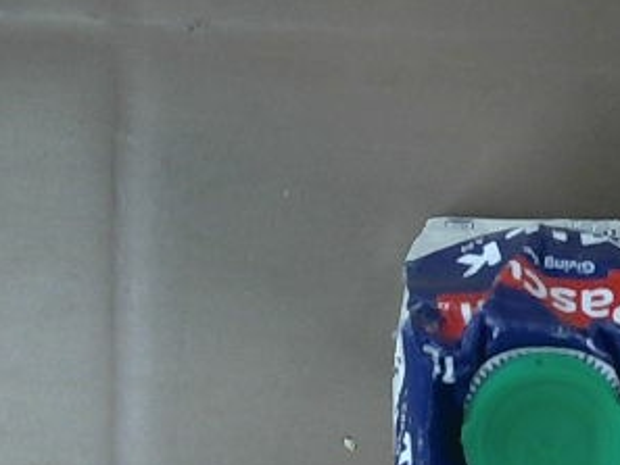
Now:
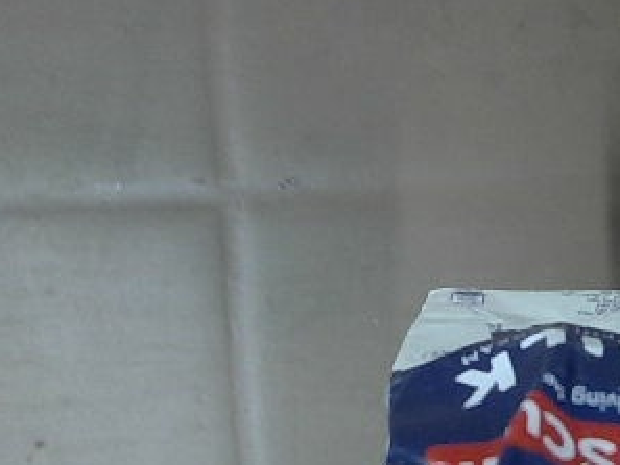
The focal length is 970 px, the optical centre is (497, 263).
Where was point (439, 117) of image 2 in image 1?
out of view
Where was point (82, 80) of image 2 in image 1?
out of view
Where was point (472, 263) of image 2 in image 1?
[403, 132]
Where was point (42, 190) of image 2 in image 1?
out of view
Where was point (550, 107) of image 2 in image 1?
out of view
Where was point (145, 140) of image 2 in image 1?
out of view
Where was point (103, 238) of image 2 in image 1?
out of view
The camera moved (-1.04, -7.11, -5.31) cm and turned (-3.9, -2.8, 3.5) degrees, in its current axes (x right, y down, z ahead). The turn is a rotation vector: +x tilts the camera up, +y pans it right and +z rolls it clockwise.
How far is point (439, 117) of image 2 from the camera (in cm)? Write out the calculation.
Same point in image 1: out of view, so can't triangulate
Depth ≈ 39.6 cm
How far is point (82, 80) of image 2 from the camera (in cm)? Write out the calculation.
Same point in image 1: out of view, so can't triangulate
Depth ≈ 39.6 cm
